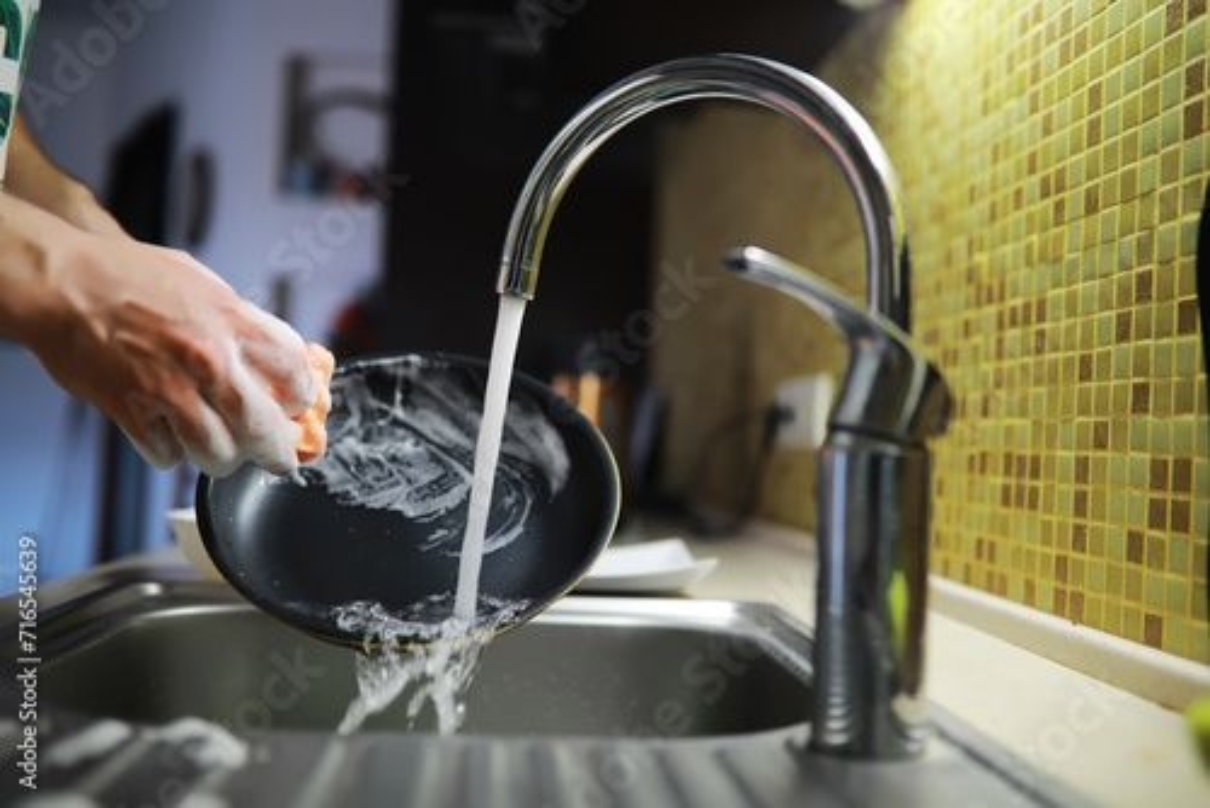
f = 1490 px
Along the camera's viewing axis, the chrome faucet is 59.2 cm out.
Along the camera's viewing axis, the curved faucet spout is 66.5 cm out.
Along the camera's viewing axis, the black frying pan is 83.5 cm out.
